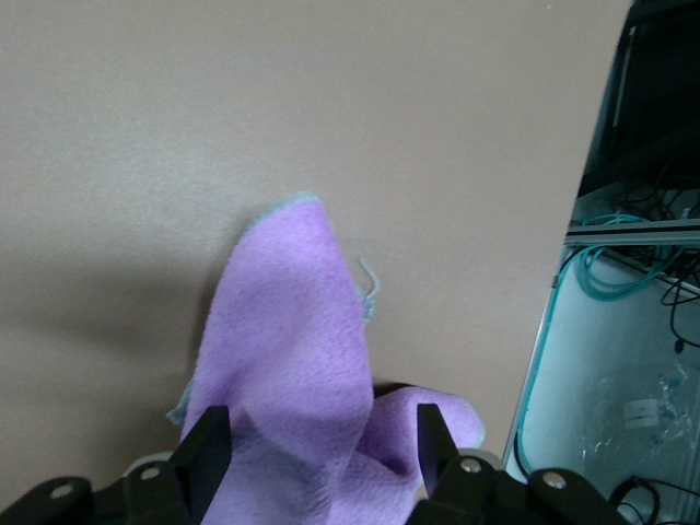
How much higher or lower than the tool line is the towel at pixel x=293, y=350, as seen by the wrist camera?
A: 2.7 cm up B: 2.7 cm down

A

teleop check: sideways distance from claw to the towel at pixel x=293, y=350?

1.2 cm left.

Could you estimate how far the towel at pixel x=293, y=350 is from the camera?
A: 4.7 cm B: 8.7 cm C: 16.1 cm D: 29.8 cm

C

